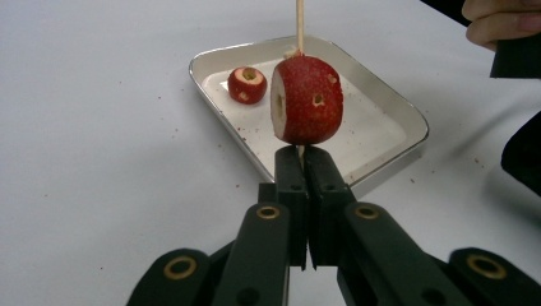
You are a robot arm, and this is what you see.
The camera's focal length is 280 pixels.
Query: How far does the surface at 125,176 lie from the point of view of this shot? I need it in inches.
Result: ~6.1 inches
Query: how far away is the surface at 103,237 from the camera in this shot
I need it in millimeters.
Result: ~133 millimeters
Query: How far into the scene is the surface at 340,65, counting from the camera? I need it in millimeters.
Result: ~267 millimeters
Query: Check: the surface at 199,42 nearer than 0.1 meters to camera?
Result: no
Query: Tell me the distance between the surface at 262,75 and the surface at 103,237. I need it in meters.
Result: ~0.145 meters
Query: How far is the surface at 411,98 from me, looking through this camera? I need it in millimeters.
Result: ~272 millimeters
